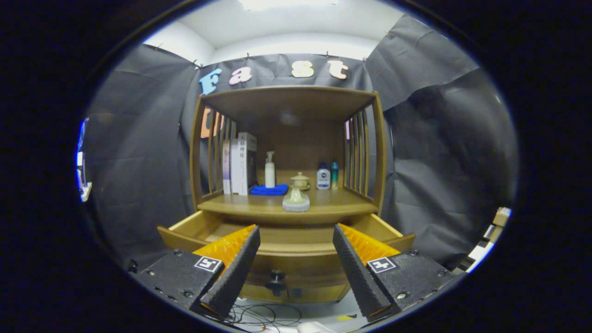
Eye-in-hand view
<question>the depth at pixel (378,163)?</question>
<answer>Roughly 37.5cm from the viewpoint.</answer>
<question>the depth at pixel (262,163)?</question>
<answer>Roughly 70.2cm from the viewpoint.</answer>
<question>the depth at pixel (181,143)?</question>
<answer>Roughly 95.2cm from the viewpoint.</answer>
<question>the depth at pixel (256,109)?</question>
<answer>Roughly 51.1cm from the viewpoint.</answer>
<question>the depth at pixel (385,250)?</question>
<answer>Roughly 7.9cm from the viewpoint.</answer>
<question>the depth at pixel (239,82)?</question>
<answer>Roughly 103.9cm from the viewpoint.</answer>
